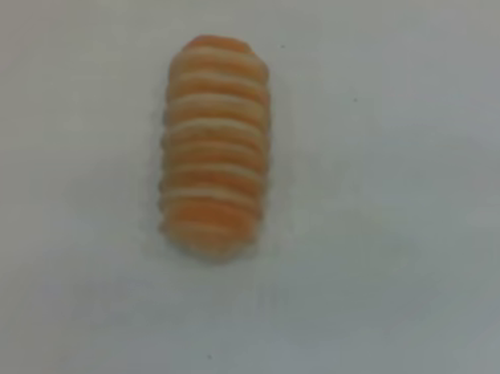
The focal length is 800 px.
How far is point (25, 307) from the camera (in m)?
0.46
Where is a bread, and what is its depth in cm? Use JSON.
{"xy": [214, 143], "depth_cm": 45.3}
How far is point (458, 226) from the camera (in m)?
0.48
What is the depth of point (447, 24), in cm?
54.6
